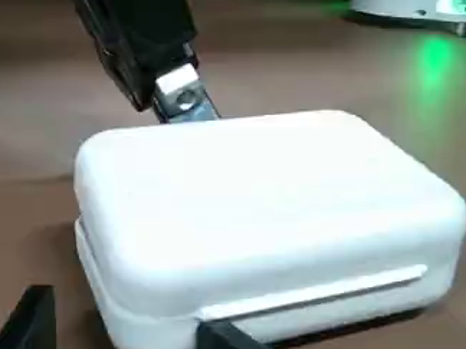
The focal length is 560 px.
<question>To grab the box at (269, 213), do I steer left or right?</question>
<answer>Right, I think.</answer>
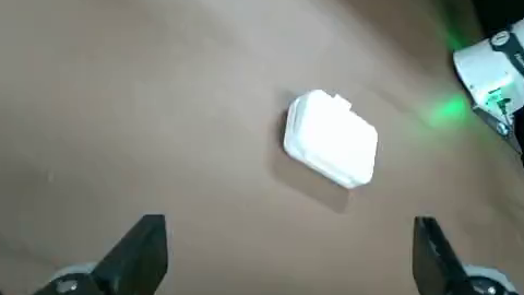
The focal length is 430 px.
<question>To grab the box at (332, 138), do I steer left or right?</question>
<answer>Right, I think.</answer>
